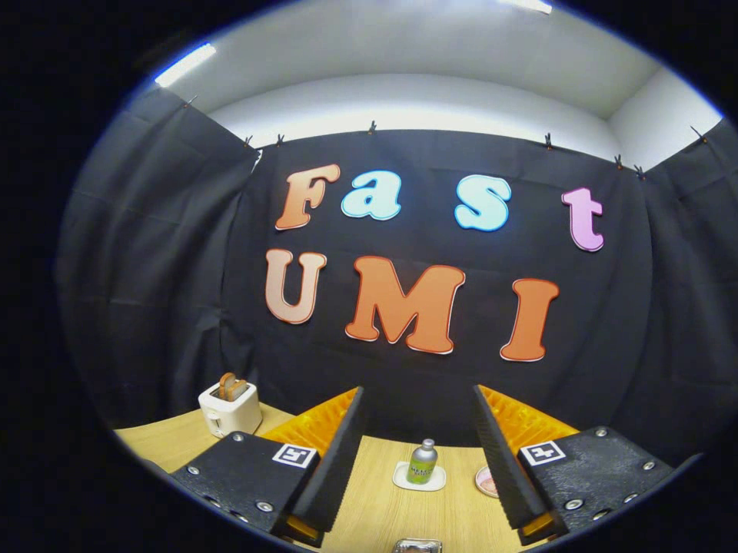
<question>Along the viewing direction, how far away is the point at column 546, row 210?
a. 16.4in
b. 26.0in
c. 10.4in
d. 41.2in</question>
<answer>b</answer>
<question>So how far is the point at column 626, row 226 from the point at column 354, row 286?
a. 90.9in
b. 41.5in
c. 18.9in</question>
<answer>b</answer>
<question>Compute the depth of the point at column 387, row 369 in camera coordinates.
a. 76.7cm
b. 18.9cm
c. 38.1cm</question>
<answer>a</answer>
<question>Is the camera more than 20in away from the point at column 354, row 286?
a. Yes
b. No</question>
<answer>a</answer>
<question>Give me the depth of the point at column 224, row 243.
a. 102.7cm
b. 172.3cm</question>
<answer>a</answer>
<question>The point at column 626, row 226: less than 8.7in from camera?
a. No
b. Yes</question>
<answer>a</answer>
